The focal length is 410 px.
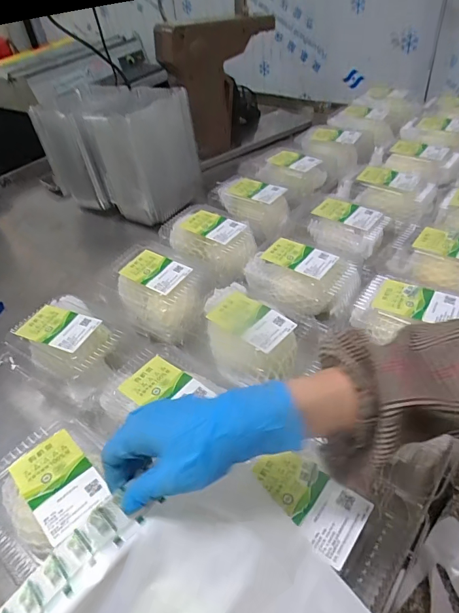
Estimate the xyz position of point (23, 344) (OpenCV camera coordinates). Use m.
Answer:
(-0.267, 0.049, 0.532)

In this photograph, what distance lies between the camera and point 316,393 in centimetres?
29.2

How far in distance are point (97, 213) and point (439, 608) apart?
129.0 cm

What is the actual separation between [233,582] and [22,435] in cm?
36.0

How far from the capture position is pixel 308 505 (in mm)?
347

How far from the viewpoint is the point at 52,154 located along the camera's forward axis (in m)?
0.89

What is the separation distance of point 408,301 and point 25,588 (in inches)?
18.61

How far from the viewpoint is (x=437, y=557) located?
108.8 centimetres

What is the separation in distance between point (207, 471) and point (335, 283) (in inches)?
14.63

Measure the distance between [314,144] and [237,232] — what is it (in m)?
0.39

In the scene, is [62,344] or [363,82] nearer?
[62,344]

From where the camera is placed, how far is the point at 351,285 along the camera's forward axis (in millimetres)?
584

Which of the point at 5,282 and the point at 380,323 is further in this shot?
the point at 5,282

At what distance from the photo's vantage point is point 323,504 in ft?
1.13

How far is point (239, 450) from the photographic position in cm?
28.4

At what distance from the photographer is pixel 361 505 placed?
340 millimetres

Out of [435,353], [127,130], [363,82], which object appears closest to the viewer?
[435,353]

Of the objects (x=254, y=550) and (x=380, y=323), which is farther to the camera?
(x=380, y=323)

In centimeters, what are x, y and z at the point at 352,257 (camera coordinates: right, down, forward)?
(18.8, -7.6, 63.0)

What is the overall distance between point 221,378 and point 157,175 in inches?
19.92

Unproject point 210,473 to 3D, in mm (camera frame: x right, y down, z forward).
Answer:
(-13, 115, 284)

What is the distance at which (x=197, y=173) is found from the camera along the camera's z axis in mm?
952

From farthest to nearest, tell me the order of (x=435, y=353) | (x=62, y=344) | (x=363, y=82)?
(x=363, y=82)
(x=62, y=344)
(x=435, y=353)
